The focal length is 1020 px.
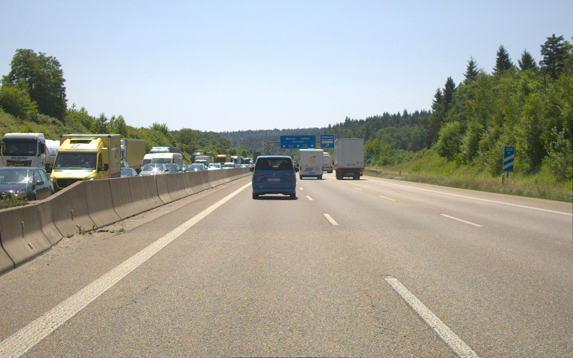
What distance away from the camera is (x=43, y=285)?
41.0 ft

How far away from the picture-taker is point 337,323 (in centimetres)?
963

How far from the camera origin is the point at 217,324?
954 cm

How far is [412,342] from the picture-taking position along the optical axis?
8561mm

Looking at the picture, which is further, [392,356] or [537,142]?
[537,142]

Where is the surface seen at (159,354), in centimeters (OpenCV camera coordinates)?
(-100, 141, 811)

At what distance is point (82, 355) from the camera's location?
8.07 meters

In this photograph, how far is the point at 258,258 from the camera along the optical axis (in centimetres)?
1598

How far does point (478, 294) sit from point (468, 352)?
12.1 ft

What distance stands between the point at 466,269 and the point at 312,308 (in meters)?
4.47

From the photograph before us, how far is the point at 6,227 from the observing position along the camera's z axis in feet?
47.1

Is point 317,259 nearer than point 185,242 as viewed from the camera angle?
Yes

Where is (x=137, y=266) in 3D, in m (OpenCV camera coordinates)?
(-2.12, 1.31, 14.78)

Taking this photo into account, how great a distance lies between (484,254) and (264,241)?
14.2ft

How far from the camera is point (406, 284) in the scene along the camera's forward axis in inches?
498

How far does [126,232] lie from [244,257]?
629 cm

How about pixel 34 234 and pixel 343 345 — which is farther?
pixel 34 234

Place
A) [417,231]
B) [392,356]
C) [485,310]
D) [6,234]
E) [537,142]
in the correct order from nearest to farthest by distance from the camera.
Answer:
[392,356] → [485,310] → [6,234] → [417,231] → [537,142]

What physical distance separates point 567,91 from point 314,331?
5445 centimetres

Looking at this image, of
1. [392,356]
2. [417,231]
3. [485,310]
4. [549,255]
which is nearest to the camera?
[392,356]

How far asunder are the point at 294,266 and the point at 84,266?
9.92ft

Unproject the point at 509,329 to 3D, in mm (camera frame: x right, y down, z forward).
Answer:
(2041, 1390, 9286)

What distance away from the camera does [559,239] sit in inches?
777
